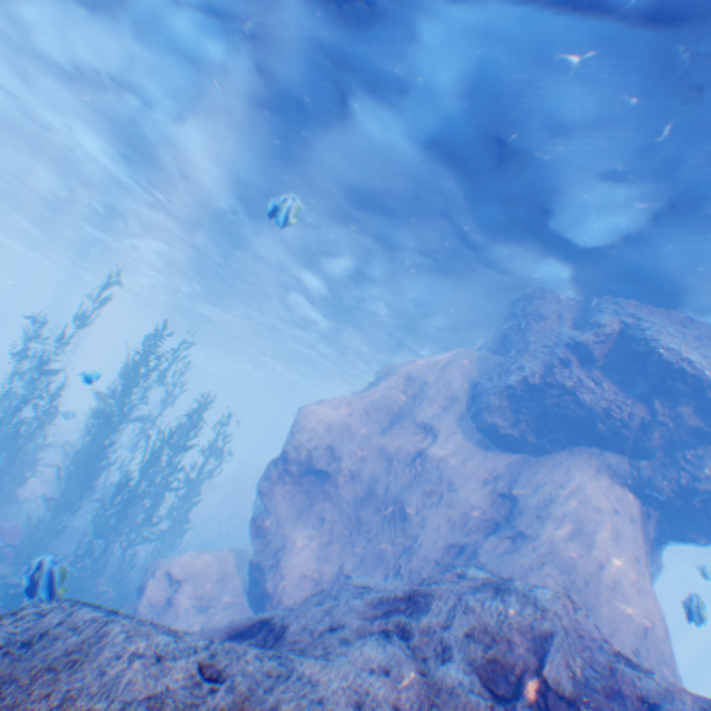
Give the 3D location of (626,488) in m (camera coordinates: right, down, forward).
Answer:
(6.07, 2.94, 12.17)

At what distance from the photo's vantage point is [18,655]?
3.73 metres

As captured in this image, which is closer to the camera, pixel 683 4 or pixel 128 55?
pixel 683 4

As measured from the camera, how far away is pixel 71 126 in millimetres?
19829

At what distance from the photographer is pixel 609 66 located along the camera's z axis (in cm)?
796

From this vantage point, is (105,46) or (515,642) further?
(105,46)

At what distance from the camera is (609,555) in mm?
10565

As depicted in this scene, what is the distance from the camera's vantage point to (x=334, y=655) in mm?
5035

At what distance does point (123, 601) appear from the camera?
51.0 feet

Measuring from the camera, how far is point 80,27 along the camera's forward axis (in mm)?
13812

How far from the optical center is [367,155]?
13122 millimetres

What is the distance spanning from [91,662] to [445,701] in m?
2.99

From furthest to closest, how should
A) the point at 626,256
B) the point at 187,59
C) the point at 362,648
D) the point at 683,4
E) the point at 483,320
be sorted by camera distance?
the point at 483,320, the point at 187,59, the point at 626,256, the point at 683,4, the point at 362,648

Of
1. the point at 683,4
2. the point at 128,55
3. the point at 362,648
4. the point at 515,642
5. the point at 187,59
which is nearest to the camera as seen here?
the point at 362,648

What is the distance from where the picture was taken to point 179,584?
13.5 metres

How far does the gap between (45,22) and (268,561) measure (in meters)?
13.9

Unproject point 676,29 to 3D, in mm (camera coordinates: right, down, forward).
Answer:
(4268, -4328, 6973)

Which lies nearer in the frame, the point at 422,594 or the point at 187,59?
the point at 422,594

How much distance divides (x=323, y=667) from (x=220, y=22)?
37.6 ft

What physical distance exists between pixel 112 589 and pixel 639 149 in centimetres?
1581

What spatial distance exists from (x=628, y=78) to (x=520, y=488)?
331 inches

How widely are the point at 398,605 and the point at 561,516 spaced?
573 cm

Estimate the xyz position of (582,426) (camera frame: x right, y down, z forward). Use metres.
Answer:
(5.23, 1.60, 12.55)
